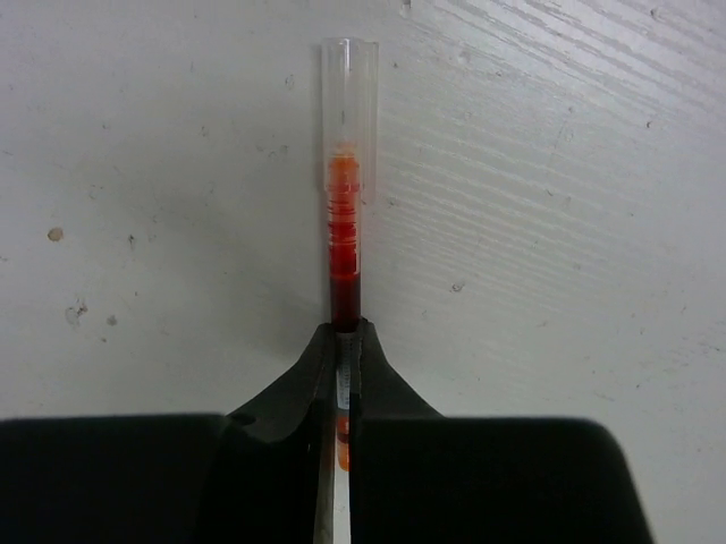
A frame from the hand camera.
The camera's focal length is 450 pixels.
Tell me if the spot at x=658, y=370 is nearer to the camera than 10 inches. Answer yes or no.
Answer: Yes.
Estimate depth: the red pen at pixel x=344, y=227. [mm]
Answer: 132 millimetres.
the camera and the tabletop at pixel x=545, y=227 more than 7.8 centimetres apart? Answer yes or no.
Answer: Yes.
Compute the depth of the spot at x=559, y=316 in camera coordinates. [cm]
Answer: 14.7 centimetres.
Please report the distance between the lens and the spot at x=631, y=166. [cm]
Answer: 12.9 centimetres.
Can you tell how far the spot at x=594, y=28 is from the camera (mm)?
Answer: 116 millimetres.
